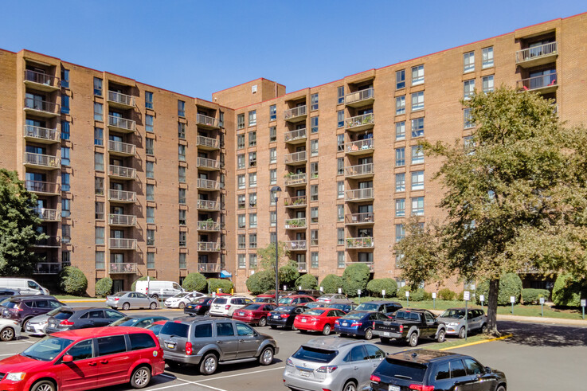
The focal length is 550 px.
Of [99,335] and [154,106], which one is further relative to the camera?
[154,106]

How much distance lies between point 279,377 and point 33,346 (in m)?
7.29

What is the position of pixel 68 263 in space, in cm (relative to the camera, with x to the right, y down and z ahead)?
(-2253, 683, 5503)

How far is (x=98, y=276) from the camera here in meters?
57.6

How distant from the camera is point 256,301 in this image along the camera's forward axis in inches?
1395

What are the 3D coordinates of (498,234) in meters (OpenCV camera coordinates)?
(10.78, 2.03, 29.31)

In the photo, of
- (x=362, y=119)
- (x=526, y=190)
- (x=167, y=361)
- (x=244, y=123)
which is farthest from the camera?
(x=244, y=123)

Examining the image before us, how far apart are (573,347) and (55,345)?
2307 cm

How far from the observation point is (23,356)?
13808 millimetres

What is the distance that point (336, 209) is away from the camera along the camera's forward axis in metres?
62.8

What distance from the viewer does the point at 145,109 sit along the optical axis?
63.1 meters

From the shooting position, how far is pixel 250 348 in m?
18.9

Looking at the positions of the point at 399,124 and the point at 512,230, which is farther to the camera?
the point at 399,124

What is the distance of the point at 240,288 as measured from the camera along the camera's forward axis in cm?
7123

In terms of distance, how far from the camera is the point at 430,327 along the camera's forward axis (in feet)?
87.9

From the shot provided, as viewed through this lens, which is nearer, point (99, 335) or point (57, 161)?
point (99, 335)

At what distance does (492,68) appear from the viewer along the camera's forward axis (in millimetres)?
52060

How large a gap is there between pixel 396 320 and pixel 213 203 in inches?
1812

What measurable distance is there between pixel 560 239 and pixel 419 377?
1583 centimetres

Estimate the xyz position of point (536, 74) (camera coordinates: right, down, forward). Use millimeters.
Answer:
(22477, -11224, 51280)

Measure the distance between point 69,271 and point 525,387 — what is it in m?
46.5

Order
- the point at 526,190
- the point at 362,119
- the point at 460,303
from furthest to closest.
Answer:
the point at 362,119 > the point at 460,303 > the point at 526,190

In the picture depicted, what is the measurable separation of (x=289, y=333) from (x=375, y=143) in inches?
1349
